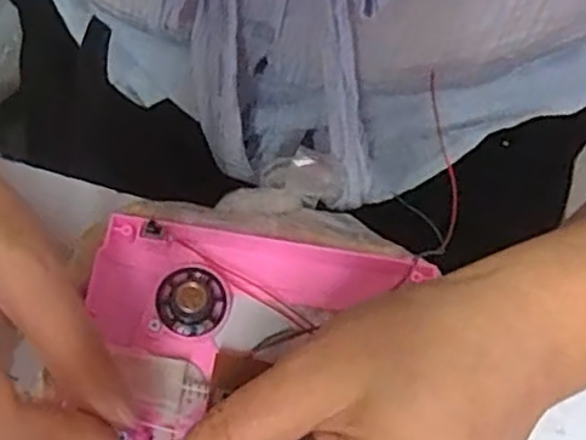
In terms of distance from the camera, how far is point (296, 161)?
0.301 meters

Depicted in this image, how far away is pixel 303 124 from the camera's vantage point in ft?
1.247

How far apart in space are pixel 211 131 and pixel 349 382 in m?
0.169

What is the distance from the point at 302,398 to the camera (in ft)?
0.649

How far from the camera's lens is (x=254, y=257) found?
29.7 cm

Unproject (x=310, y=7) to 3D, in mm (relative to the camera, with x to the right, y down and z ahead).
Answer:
(5, -79, 285)

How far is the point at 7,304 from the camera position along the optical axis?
197 mm

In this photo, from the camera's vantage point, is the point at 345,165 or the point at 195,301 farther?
the point at 345,165

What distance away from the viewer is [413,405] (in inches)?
7.33

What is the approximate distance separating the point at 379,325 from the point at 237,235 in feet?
0.343

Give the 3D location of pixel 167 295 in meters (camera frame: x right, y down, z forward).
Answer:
(-0.051, 0.030, 0.282)

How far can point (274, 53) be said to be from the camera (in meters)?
0.308

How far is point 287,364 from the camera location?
0.204 m

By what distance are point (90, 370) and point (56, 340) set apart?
14 mm

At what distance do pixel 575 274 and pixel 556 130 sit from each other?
1.011ft

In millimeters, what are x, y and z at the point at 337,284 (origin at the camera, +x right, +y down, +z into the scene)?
(17, 27, 297)

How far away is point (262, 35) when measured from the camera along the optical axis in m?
0.294

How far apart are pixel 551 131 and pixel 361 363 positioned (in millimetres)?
356

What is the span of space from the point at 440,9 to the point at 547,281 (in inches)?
4.25
